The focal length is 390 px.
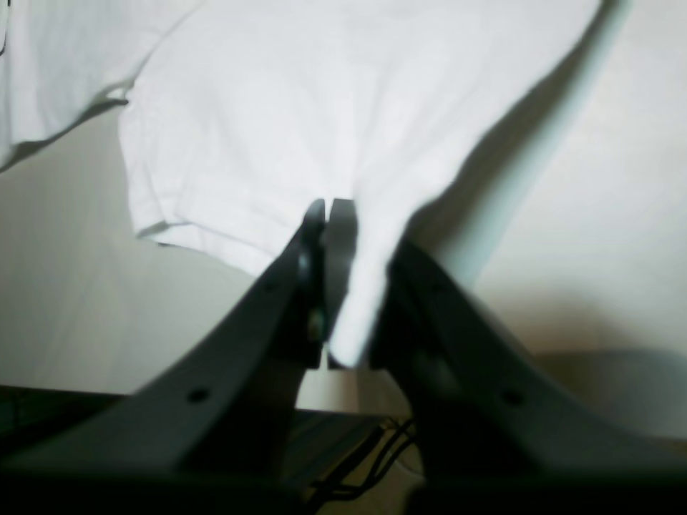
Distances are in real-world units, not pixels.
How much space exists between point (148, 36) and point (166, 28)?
13mm

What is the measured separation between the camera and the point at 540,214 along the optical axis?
105 millimetres

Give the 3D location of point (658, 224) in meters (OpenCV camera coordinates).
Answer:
(0.076, -0.008, 0.092)

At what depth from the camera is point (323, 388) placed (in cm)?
14.4

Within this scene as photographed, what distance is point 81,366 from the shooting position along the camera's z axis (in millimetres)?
234

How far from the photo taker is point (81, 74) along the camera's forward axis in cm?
21.4

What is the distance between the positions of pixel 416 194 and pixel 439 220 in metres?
0.010

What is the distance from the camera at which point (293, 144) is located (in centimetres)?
14.7

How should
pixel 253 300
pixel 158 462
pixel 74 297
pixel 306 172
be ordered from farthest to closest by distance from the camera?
pixel 74 297 → pixel 306 172 → pixel 253 300 → pixel 158 462

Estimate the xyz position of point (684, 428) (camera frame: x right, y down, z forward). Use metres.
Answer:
(0.082, 0.041, 0.091)

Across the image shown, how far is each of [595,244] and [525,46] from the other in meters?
0.056

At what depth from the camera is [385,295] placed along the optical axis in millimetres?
96

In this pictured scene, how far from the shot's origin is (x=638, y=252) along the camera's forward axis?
94 mm

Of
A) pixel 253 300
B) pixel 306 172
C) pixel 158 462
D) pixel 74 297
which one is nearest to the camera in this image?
pixel 158 462

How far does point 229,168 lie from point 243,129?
0.65 inches

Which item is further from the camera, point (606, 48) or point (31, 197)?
point (31, 197)

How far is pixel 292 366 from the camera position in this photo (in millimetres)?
84

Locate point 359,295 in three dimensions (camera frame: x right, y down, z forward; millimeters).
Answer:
(4, 9, 95)

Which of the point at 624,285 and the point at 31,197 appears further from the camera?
the point at 31,197

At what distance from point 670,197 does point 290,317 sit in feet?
0.304

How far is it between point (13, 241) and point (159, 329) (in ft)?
0.555

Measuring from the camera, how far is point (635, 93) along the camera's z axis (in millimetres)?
93

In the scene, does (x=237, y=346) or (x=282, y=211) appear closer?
(x=237, y=346)
